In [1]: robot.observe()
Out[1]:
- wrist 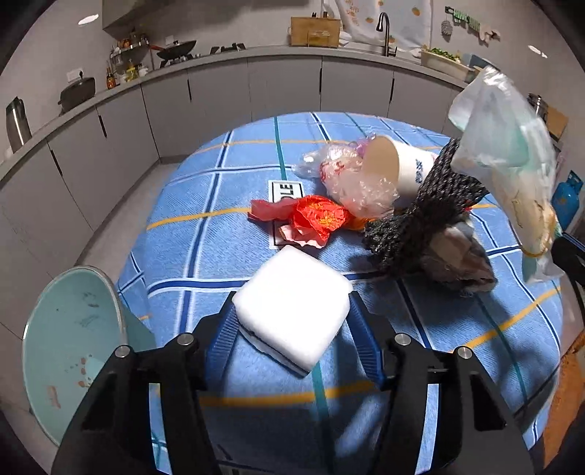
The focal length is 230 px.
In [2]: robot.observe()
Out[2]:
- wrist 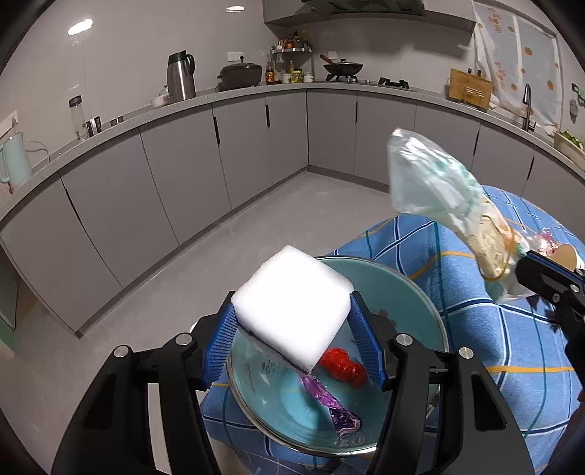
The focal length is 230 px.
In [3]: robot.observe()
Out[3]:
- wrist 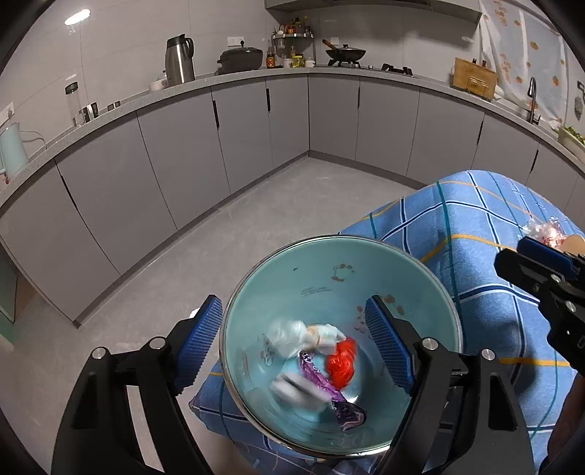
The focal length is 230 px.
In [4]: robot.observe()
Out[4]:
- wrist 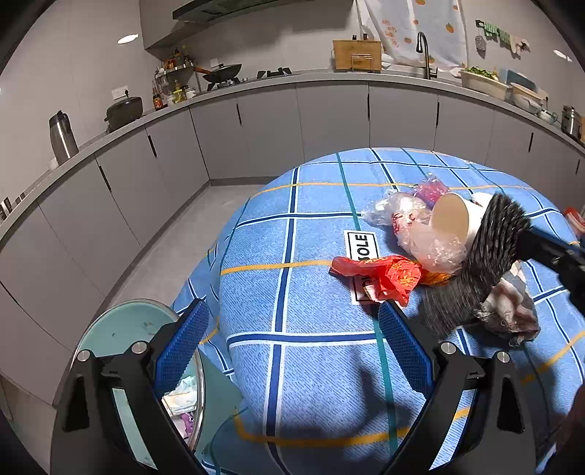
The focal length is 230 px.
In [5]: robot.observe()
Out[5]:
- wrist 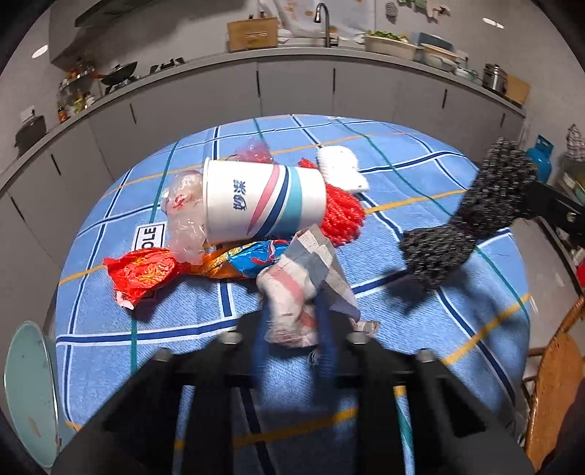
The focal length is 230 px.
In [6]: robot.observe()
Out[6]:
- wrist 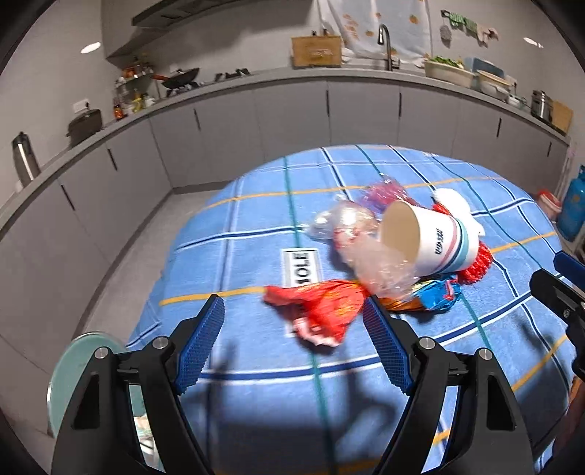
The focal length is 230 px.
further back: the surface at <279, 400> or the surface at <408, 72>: surface at <408, 72>
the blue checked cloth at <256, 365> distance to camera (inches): 5.8
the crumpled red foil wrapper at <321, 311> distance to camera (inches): 5.8
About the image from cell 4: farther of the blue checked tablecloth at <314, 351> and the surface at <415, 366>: blue checked tablecloth at <314, 351>
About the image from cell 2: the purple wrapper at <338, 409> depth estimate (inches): 9.5
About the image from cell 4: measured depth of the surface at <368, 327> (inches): 6.5
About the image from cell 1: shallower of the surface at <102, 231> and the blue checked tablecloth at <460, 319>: blue checked tablecloth at <460, 319>
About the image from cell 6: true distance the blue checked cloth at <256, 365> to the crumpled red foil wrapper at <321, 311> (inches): 2.5
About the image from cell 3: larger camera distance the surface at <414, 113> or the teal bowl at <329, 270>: surface at <414, 113>
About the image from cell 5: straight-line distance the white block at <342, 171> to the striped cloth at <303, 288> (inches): 6.7
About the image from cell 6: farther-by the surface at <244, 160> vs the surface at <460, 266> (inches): 50.4
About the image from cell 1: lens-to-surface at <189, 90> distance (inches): 44.5
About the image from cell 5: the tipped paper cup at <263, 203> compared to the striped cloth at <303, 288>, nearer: striped cloth
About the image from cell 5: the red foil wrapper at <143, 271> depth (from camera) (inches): 5.5
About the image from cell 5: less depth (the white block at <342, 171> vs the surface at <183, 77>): white block at <342, 171>
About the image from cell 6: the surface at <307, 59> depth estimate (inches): 50.2
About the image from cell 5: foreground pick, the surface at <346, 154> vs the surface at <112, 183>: surface at <346, 154>
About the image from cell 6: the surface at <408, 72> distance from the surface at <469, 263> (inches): 72.8
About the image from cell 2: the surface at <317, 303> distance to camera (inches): 4.4
